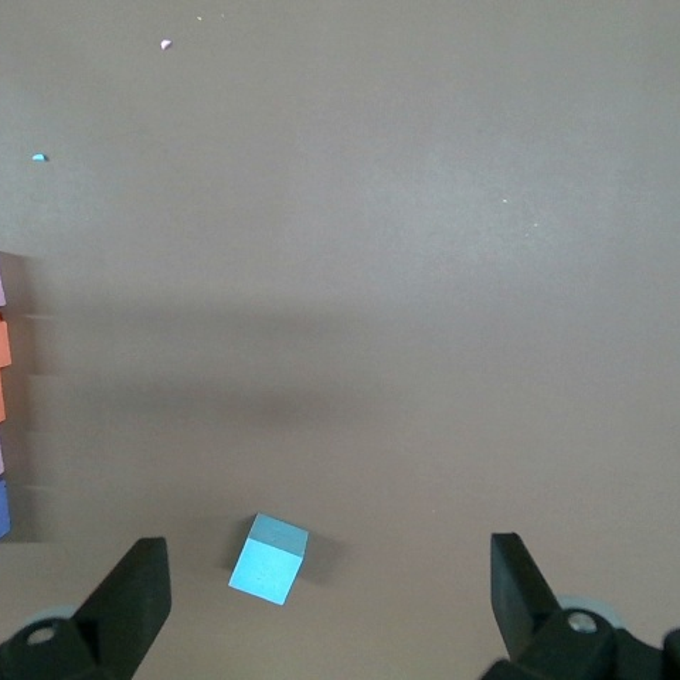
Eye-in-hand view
How broad is the light-blue cube seen at 271,558 (centimeters)?
Answer:
About 6.1 centimetres.
Work out how far the light-blue cube seen at 271,558 is from the camera's viewpoint. In centimeters, please.
Answer:
About 56.3 centimetres.
